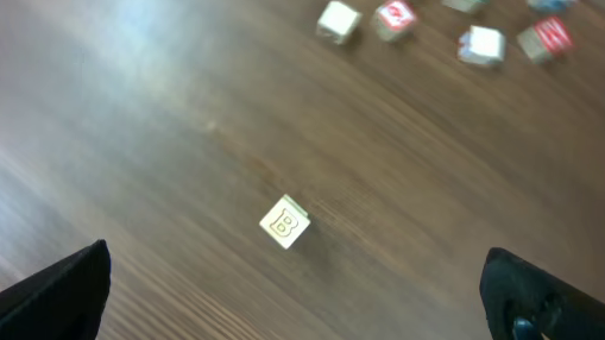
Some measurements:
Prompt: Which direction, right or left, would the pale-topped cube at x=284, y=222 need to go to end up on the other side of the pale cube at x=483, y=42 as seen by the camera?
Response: right

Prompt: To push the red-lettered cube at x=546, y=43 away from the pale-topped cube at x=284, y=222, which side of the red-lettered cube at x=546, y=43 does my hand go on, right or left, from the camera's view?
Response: left

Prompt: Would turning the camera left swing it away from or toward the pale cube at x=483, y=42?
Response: away from

